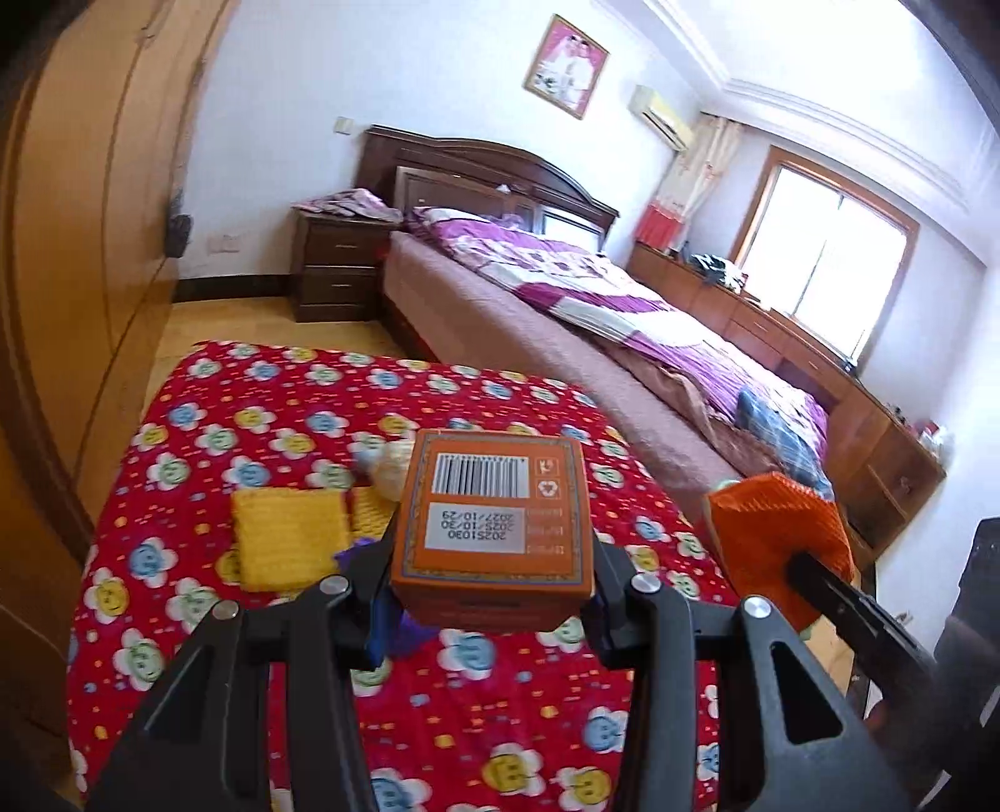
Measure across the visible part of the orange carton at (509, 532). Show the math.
Real size ≈ 4.4 cm
Opposite edges: (395, 527), (592, 536)
Size in pixels = √((592 - 395)² + (536 - 527)²) = 197 px
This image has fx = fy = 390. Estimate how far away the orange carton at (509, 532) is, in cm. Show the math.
Distance from the camera = focal length · real size / size in pixels = 390 · 4.4 / 197 = 8.7 cm
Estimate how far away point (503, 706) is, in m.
0.186
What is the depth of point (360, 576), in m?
0.080
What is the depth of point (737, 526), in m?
0.151
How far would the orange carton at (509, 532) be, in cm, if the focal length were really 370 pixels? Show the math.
Distance from the camera = focal length · real size / size in pixels = 370 · 4.4 / 197 = 8.3 cm
